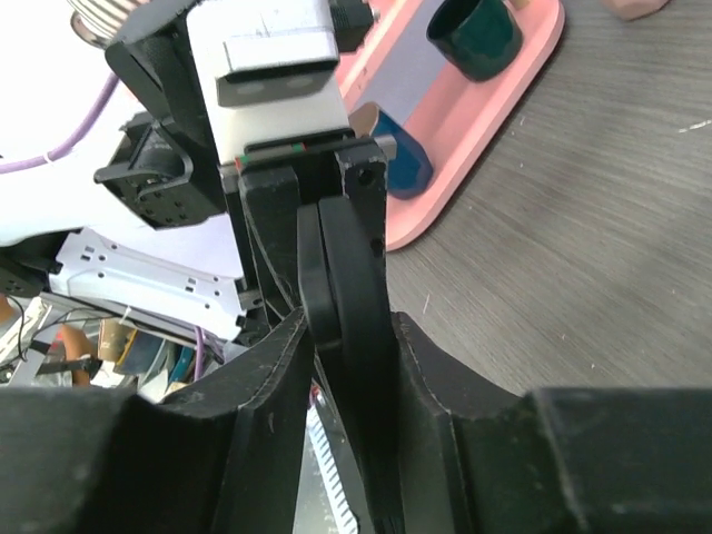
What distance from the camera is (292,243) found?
0.182m

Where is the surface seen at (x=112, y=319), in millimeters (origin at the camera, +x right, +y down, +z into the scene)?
(-434, 94, 766)

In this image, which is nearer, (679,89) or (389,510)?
(389,510)

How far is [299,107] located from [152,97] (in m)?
0.103

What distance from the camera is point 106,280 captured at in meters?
0.439

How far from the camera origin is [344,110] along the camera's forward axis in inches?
7.55

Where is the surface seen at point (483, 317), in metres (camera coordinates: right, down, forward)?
(0.125, 0.051, 0.432)

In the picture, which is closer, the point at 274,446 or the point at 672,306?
the point at 274,446

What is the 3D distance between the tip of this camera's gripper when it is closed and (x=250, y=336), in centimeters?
36.4

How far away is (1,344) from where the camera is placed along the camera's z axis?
69.1 cm

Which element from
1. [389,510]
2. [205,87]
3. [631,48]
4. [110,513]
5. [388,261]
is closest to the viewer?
[110,513]

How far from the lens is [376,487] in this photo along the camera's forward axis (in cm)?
11.2

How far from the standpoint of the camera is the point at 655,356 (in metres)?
0.304

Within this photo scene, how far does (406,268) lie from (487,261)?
0.405 ft

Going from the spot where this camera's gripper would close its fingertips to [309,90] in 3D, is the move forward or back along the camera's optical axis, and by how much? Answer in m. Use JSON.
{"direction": "forward", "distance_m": 0.023}

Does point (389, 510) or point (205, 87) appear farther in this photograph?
point (205, 87)

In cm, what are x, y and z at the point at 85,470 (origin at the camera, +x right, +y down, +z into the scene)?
(-1.9, 1.4, 3.1)

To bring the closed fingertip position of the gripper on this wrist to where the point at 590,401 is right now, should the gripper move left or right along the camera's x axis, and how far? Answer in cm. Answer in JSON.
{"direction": "right", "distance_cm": 2.1}

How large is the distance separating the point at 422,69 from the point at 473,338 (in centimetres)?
49.7

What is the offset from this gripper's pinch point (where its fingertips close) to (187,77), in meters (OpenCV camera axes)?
(-0.079, -0.109, 0.059)

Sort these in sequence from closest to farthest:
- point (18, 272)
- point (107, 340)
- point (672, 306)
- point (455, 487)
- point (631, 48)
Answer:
point (455, 487), point (672, 306), point (18, 272), point (631, 48), point (107, 340)

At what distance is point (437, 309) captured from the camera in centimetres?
48.5

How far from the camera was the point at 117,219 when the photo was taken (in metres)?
0.319

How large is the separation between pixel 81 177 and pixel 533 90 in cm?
47.9

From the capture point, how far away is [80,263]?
0.429 meters

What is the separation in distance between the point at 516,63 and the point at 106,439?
1.923 feet

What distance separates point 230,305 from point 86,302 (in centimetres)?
40.6
